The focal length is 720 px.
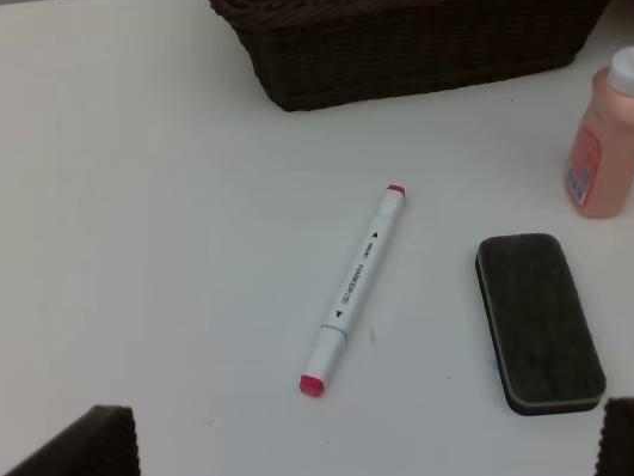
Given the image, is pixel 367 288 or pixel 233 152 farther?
pixel 233 152

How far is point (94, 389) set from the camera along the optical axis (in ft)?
1.404

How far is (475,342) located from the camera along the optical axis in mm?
431

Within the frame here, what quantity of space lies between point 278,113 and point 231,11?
109mm

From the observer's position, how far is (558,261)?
1.451 feet

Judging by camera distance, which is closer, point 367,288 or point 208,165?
point 367,288

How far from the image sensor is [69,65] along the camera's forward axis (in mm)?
605

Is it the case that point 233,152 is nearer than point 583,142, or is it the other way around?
point 583,142

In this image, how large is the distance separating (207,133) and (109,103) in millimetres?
86

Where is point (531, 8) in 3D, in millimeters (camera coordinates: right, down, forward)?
(149, -158, 502)

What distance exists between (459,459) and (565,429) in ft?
0.204

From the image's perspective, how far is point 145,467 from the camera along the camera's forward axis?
15.66 inches

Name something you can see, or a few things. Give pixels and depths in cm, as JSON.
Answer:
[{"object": "marker", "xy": [357, 287], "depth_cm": 44.8}]

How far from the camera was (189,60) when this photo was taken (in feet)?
1.975

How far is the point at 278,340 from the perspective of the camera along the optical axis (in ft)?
1.445

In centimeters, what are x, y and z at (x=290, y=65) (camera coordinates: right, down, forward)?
(-1.8, -12.0, 51.0)

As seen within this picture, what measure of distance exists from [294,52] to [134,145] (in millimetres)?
142

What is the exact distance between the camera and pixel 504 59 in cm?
54.4
